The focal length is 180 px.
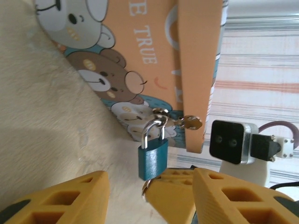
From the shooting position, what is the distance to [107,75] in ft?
0.334

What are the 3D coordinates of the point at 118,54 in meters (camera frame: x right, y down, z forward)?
(-0.014, -0.027, 0.086)

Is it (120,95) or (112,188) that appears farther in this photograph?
(112,188)

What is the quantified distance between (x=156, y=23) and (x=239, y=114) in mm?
689

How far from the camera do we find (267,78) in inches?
25.83

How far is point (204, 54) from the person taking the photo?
0.076m

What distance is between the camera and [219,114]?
0.688 meters

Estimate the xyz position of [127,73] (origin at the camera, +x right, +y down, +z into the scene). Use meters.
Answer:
(-0.011, -0.020, 0.098)

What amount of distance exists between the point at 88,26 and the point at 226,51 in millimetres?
742

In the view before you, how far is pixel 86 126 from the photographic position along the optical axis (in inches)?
4.59

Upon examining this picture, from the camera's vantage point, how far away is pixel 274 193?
0.064m

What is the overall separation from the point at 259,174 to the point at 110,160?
138mm

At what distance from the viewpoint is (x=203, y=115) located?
116 millimetres

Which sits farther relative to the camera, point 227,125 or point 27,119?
point 227,125

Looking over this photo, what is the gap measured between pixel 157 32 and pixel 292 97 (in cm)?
74.4

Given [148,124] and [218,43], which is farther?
[148,124]

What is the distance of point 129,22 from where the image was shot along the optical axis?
0.071 m

